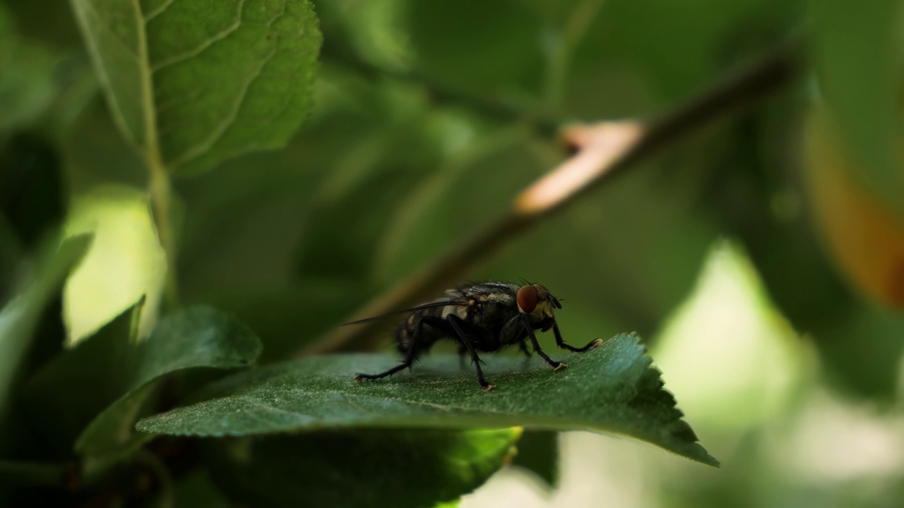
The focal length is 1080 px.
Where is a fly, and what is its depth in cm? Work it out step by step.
Position in the image: (478, 324)
Endpoints: (346, 324), (601, 340)
Apparent span = sqrt((601 - 346)**2 + (340 - 324)**2) = 256 px
Real span ~ 1.4 cm
Depth = focal length * real span / apparent span = 1080 * 1.4 / 256 = 5.9 cm
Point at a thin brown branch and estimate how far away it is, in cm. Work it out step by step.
Position in the image: (568, 185)
Endpoints: (297, 352), (793, 44)
Apparent span = sqrt((793 - 297)**2 + (352 - 44)**2) = 584 px
Real span ~ 3.8 cm
Depth = focal length * real span / apparent span = 1080 * 3.8 / 584 = 7.0 cm
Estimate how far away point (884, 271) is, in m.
0.066
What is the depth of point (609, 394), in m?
0.040
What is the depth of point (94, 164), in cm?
8.3
